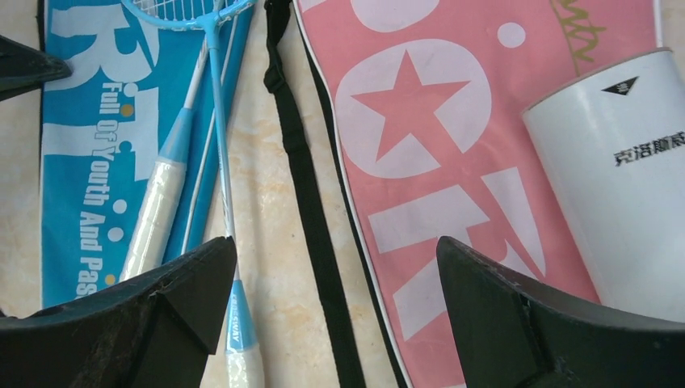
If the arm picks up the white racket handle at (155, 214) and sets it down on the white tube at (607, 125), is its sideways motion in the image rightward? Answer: yes
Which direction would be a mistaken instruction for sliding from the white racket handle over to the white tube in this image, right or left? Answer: left
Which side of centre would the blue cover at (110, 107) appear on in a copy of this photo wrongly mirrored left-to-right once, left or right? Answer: right
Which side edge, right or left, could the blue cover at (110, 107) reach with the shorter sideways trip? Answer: left
